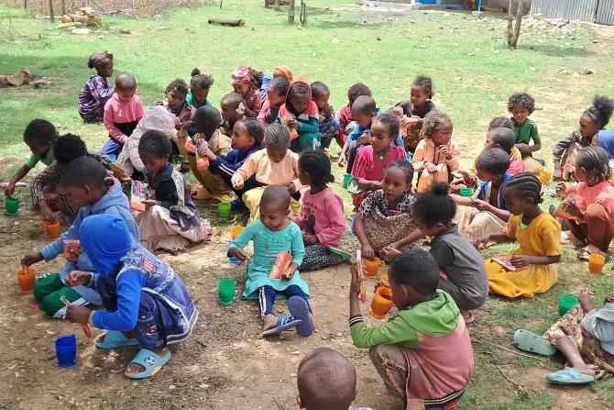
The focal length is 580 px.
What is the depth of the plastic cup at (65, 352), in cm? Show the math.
Opposite edges: (65, 335), (65, 367)
Actual span ≈ 22.0 cm
Apparent span = 367 - 335 = 32 px
Depth = focal length * actual span / apparent span = 580 * 22.0 / 32 = 398.8 cm
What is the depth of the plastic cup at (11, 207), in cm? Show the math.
Opposite edges: (12, 197), (12, 216)
Actual span ≈ 20.4 cm
Apparent span = 216 - 197 = 19 px
Depth = focal length * actual span / apparent span = 580 * 20.4 / 19 = 622.7 cm
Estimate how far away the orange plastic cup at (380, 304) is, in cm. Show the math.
Opposite edges: (389, 288), (376, 318)
Actual span ≈ 24.8 cm
Apparent span = sqrt((389 - 376)^2 + (318 - 288)^2) = 33 px
Depth = focal length * actual span / apparent span = 580 * 24.8 / 33 = 435.9 cm
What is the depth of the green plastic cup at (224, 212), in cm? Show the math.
Opposite edges: (224, 201), (224, 220)
Actual span ≈ 20.9 cm
Apparent span = 220 - 201 = 19 px
Depth = focal length * actual span / apparent span = 580 * 20.9 / 19 = 638.0 cm
